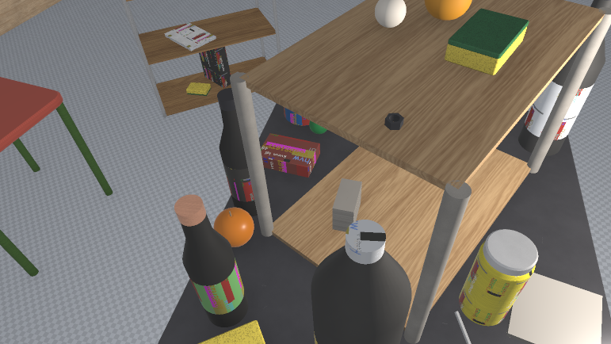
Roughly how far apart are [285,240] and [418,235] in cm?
21.2

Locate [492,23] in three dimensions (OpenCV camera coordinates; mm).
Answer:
(219, -174, 506)

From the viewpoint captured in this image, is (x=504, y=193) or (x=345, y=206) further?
(x=504, y=193)

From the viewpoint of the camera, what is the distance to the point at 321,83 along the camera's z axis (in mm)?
484

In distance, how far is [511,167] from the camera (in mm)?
775

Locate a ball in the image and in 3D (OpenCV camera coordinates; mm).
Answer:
(390, 10), at (105, -200, 536)

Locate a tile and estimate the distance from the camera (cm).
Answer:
(559, 320), 57.5 cm

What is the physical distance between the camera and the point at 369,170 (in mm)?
786

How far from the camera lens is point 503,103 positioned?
0.44 m

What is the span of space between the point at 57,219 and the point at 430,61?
5.141 feet

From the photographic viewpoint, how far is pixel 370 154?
2.679 ft

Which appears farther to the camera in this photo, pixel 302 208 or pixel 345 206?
pixel 302 208

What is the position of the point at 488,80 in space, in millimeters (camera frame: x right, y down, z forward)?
(201, -101, 474)

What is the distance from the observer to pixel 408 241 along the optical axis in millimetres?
675

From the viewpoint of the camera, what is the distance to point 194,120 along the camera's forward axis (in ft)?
6.50

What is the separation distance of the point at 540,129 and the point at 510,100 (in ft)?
1.27

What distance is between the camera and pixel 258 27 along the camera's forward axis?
2.00 m

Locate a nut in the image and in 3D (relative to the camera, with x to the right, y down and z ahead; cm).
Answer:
[391, 120], at (8.7, -5.1, 43.2)

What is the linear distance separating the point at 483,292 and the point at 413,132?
24.8cm

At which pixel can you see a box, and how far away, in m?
[289, 154], 0.797 m

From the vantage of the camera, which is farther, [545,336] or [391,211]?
[391,211]
